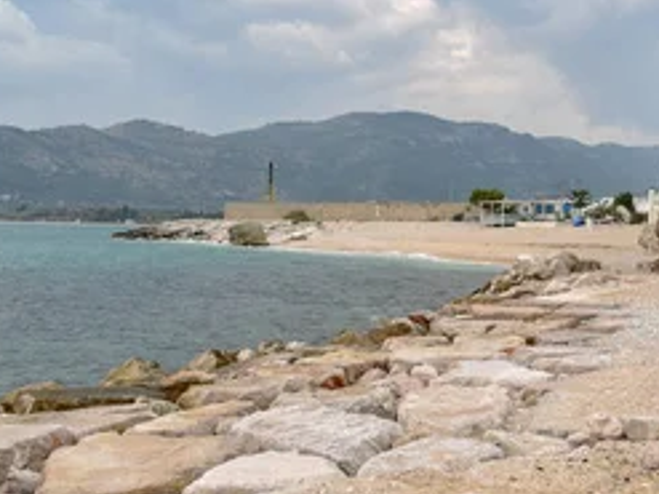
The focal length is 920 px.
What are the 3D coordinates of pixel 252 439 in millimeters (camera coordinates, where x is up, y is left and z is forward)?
(-1065, 417, 5226)

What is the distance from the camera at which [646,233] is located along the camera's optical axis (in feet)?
88.4

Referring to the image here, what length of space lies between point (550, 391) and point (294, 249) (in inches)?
1725

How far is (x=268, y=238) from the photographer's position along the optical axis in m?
58.8

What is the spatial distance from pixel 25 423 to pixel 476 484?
134 inches

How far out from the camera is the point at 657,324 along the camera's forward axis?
369 inches

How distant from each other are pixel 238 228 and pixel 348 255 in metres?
18.2

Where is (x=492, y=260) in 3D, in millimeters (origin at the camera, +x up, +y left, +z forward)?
(-517, -6399, 35496)

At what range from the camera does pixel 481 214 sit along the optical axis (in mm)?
68527

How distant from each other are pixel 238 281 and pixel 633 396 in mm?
22844

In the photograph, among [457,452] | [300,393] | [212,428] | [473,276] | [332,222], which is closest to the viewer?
[457,452]

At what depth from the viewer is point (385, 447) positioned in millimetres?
5080

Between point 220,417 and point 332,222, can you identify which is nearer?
point 220,417

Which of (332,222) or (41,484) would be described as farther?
(332,222)

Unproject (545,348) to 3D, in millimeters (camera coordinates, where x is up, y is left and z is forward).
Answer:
(-912, -1952, 8155)

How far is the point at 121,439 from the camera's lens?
5.39 metres

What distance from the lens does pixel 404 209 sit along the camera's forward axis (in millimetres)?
77055

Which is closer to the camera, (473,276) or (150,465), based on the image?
(150,465)

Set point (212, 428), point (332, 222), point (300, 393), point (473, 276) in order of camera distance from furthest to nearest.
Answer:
point (332, 222) > point (473, 276) > point (300, 393) > point (212, 428)

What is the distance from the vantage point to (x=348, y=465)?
474 cm

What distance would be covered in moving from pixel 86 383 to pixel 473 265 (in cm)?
2410

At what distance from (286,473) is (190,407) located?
2921mm

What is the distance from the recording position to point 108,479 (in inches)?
178
